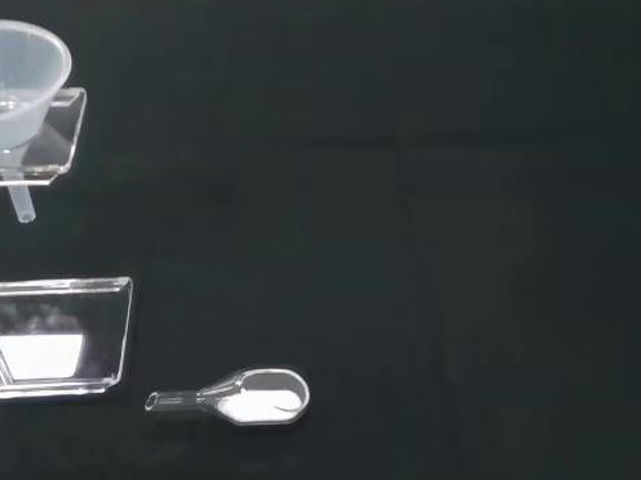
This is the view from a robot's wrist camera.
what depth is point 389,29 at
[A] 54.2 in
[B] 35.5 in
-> [B] 35.5 in
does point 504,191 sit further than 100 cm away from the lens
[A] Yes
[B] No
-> [B] No
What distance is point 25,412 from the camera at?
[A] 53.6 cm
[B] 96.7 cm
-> [A] 53.6 cm
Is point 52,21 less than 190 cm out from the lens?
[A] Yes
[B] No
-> [A] Yes
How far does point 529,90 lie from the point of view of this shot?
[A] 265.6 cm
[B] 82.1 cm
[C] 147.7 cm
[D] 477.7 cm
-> [B] 82.1 cm
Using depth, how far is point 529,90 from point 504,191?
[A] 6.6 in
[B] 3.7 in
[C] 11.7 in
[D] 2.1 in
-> [A] 6.6 in
